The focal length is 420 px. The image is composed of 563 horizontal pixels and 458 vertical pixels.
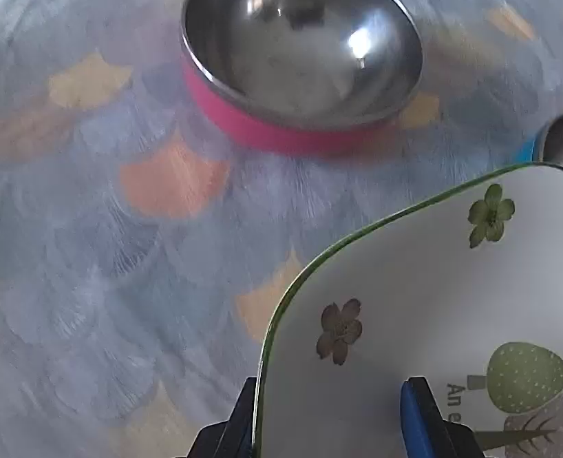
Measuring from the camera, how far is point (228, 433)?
8.5 centimetres

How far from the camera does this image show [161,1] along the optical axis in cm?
25.3

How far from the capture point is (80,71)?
8.96 inches

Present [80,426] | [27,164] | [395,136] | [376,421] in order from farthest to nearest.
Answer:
[395,136] > [27,164] > [80,426] > [376,421]

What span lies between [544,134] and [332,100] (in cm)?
11.4

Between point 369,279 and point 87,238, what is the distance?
15.2 centimetres

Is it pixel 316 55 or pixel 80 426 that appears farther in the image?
pixel 316 55

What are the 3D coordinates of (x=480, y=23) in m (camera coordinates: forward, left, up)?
(0.296, -0.157, 0.177)

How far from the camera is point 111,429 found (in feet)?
0.562

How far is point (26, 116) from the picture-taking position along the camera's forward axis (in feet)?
0.702

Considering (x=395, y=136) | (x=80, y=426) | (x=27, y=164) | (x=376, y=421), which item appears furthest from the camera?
(x=395, y=136)

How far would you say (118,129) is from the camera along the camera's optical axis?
21.9cm

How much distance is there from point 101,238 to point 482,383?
181 millimetres

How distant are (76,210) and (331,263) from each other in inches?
6.22

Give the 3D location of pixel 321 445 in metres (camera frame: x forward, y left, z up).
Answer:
(0.101, -0.010, -0.057)

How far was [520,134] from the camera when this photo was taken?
260mm

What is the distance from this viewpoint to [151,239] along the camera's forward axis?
202 millimetres

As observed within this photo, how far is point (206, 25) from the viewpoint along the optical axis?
0.175 m

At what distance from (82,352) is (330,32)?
0.680 feet

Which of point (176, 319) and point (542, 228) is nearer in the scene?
point (542, 228)

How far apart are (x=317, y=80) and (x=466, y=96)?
0.117m

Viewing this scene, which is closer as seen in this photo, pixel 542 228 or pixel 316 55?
pixel 542 228

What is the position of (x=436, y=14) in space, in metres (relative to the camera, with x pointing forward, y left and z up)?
(0.289, -0.115, 0.173)
